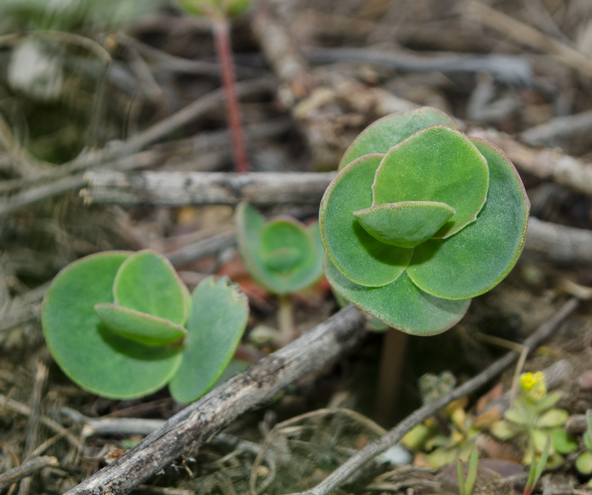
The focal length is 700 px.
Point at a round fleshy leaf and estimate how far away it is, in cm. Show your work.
Pixel: (478, 239)
Edges: (440, 296), (518, 175)
Apparent size = √((518 - 440)² + (296 - 175)²) = 144 px
Actual size ≈ 2.3 cm
Depth = focal length · actual size / apparent size = 700 · 2.3 / 144 = 11.2 cm
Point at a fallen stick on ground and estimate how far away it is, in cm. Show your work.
Pixel: (204, 188)
Edges: (80, 192), (329, 183)
Apparent size = √((329 - 80)² + (192 - 183)²) = 249 px
Actual size ≈ 5.3 cm
Depth = focal length · actual size / apparent size = 700 · 5.3 / 249 = 14.9 cm
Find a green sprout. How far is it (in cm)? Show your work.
Pixel: (420, 221)
Edges: (387, 322), (454, 123)
Apparent size = √((454 - 387)² + (322 - 123)²) = 210 px
Actual size ≈ 3.4 cm
Depth = focal length · actual size / apparent size = 700 · 3.4 / 210 = 11.3 cm
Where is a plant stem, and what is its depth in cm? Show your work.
Pixel: (230, 92)
Edges: (219, 19), (242, 171)
Apparent size = √((242 - 219)² + (171 - 19)²) = 154 px
Actual size ≈ 4.1 cm
Depth = focal length · actual size / apparent size = 700 · 4.1 / 154 = 18.6 cm
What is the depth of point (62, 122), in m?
0.20
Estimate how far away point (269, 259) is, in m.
0.15
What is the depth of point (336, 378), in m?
0.15
